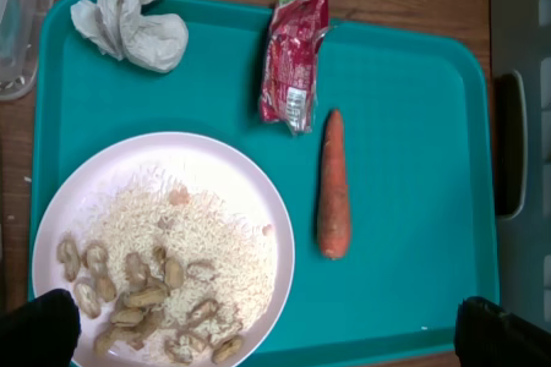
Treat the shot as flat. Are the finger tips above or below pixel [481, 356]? above
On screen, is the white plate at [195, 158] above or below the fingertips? above
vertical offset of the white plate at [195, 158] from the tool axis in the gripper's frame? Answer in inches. down by 2.2
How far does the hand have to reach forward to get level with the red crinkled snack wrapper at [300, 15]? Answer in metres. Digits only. 0.290
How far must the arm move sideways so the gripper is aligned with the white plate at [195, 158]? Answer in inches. left by 2.2
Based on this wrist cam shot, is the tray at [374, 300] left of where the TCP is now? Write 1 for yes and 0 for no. 0
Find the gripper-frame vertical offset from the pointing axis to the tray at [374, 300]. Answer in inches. down by 7.6
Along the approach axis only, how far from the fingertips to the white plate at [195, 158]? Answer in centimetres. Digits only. 21.1
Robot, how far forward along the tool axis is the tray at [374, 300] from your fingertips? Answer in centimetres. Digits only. 20.3
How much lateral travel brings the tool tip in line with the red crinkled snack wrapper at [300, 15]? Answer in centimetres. right by 2.8
